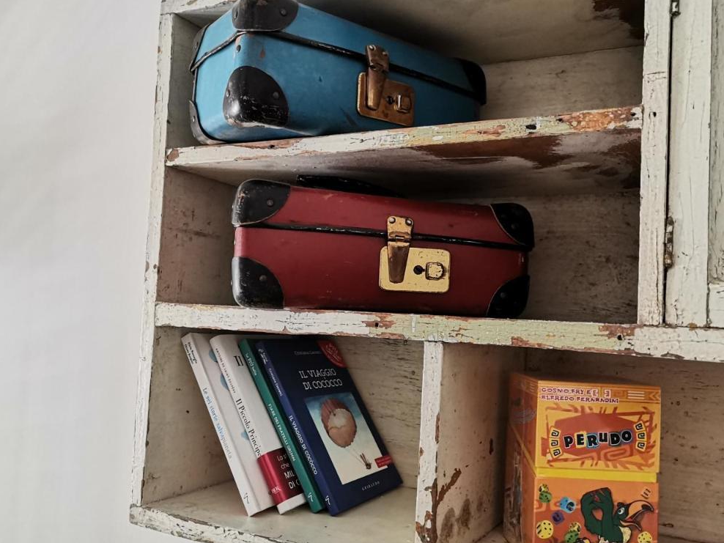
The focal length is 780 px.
Operator: Could you tell me how long the red suitcase lid at (x=376, y=214) is in the real world in centimeters? Round it.
Robot: 30 cm end to end.
Operator: how long the red suitcase at (x=376, y=252) is in centimeters? Round it.
Robot: close to 29 cm
Operator: Where along the depth axis is the blue suitcase lid at (x=333, y=39), counting from the camera in centimeters? Round it.
Robot: It's 79 cm away.
